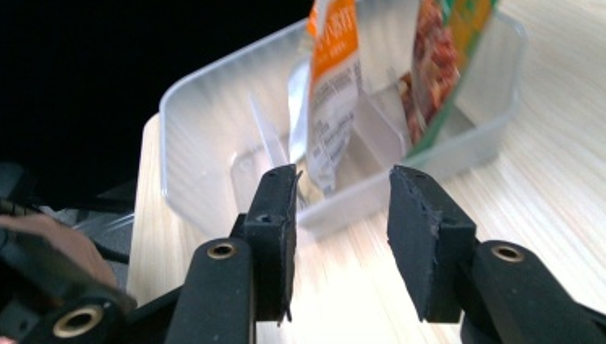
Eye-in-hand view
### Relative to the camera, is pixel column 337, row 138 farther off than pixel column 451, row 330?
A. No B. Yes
B

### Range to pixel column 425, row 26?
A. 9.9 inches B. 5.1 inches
A

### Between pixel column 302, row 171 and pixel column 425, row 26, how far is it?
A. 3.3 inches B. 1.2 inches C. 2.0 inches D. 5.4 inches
D

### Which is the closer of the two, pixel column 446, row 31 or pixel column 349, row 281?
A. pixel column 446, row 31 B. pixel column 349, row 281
A

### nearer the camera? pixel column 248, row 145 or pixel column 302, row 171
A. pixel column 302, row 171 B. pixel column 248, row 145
A

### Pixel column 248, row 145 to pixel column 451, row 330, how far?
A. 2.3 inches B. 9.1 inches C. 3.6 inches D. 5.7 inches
B

